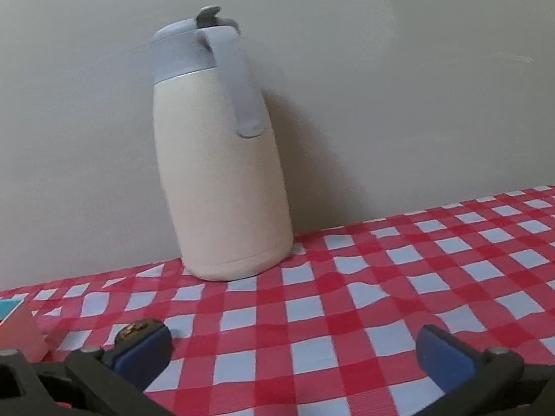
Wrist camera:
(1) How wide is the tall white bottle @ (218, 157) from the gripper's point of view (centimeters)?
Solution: I'd say 11.9 cm.
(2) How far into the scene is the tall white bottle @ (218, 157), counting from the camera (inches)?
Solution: 13.4 in or so.
